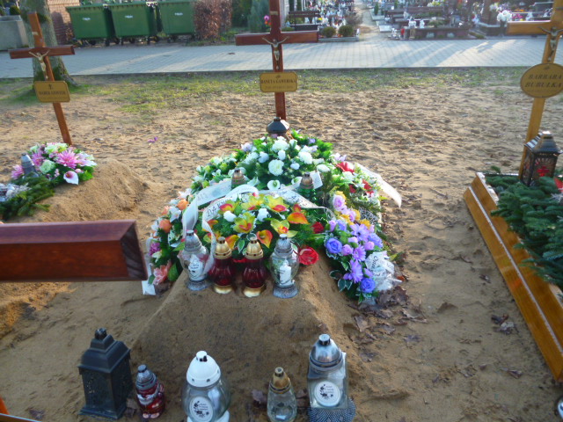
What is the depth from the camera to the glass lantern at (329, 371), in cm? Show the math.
Opposite edges: (326, 333), (327, 408)
Actual size across the view ≈ 24.2 cm
Size in the image = sqrt((327 - 326)^2 + (408 - 333)^2) = 75 px
Focal length ≈ 450 px
Distance from the camera = focal length * actual size / size in the image = 450 * 24.2 / 75 = 145.2 cm
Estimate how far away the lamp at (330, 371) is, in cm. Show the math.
Opposite edges: (324, 333), (327, 409)
Actual size across the view ≈ 24.5 cm
Size in the image = sqrt((327 - 324)^2 + (409 - 333)^2) = 76 px
Distance from the camera = focal length * actual size / size in the image = 450 * 24.5 / 76 = 145.1 cm
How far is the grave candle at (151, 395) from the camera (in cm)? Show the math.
Opposite edges: (144, 364), (152, 419)
Actual size across the view ≈ 18.1 cm
Size in the image = sqrt((152 - 144)^2 + (419 - 364)^2) = 56 px
Distance from the camera = focal length * actual size / size in the image = 450 * 18.1 / 56 = 145.4 cm
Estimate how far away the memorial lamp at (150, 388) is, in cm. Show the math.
Opposite edges: (145, 364), (153, 419)
Actual size across the view ≈ 18.0 cm
Size in the image = sqrt((153 - 145)^2 + (419 - 364)^2) = 56 px
Distance from the camera = focal length * actual size / size in the image = 450 * 18.0 / 56 = 144.6 cm
